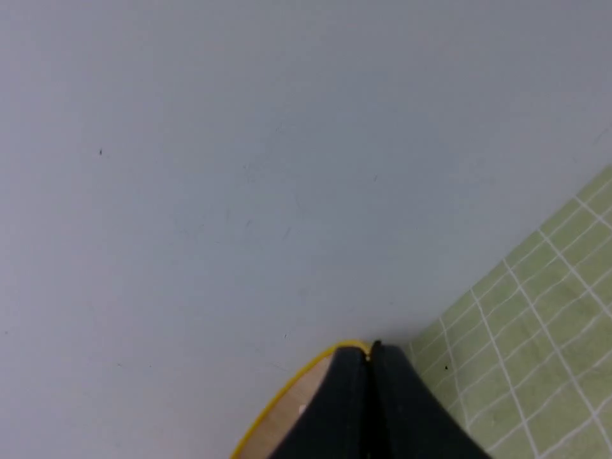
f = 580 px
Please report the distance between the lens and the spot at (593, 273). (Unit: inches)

18.4 inches

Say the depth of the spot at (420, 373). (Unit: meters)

0.595 meters

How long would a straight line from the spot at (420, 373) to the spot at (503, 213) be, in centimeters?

19.0 centimeters

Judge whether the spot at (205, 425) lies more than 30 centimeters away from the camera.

yes

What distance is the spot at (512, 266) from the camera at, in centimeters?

59.3 centimeters

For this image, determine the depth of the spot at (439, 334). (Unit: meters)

0.619 meters

